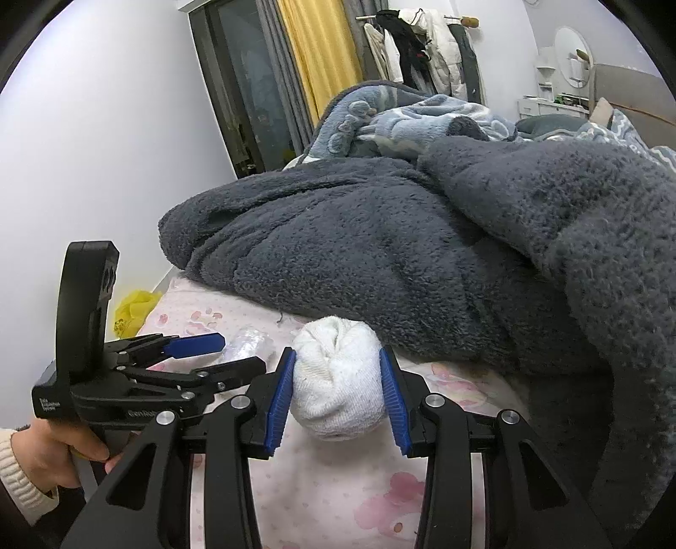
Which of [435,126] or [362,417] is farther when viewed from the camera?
[435,126]

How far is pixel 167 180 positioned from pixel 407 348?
1812 mm

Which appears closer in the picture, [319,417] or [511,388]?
[319,417]

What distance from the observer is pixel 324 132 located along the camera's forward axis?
0.481 metres

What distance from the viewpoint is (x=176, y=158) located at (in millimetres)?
1415

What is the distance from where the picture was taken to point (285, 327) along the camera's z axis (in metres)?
0.247

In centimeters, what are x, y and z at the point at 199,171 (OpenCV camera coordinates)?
(-107.7, -88.7, 168.3)

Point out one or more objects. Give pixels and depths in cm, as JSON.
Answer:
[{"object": "rolled white sock", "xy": [338, 376], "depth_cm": 10.7}, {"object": "yellow bag", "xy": [135, 313], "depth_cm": 94.0}]

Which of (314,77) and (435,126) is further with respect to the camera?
(314,77)

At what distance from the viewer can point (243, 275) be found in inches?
10.65

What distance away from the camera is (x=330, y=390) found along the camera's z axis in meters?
0.104

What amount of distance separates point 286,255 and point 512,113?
237.6 centimetres

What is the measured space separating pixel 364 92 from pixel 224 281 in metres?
0.470

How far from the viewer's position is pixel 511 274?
0.453ft

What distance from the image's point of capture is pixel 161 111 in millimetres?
1177

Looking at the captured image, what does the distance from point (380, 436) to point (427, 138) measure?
431 millimetres

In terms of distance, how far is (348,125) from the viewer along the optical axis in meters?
0.464

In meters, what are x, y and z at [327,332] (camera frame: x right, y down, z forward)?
(-0.005, 0.025, 0.135)
